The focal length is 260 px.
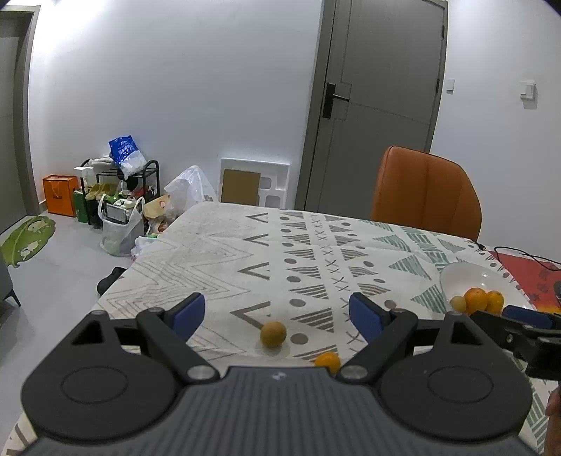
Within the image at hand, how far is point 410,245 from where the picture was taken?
46.2cm

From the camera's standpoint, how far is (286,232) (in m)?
0.455

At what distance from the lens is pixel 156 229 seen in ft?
5.100

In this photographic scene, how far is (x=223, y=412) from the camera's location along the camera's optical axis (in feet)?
0.148

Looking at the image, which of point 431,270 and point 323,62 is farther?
point 323,62

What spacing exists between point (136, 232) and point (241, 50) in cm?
132.9

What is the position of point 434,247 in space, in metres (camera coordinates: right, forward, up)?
(0.326, 0.473, -0.028)

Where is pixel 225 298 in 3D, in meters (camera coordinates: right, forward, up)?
(-0.061, 0.290, -0.073)

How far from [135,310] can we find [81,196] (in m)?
1.963

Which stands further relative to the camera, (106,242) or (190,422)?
(106,242)

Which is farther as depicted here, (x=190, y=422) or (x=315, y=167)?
(x=315, y=167)

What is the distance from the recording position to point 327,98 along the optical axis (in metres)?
1.459

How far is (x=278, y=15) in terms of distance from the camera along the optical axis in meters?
1.202

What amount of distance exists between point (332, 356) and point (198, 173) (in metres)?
1.529

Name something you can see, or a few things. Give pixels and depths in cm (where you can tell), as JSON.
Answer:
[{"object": "patterned tablecloth", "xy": [217, 253], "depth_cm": 37.4}, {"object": "plate", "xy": [466, 276], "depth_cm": 34.3}, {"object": "small orange citrus", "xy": [328, 361]}, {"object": "dull yellow-brown round fruit", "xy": [272, 334], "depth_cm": 23.9}]

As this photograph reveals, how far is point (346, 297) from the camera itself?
30.8cm

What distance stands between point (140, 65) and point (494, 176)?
7.354ft

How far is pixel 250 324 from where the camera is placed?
26.1 cm
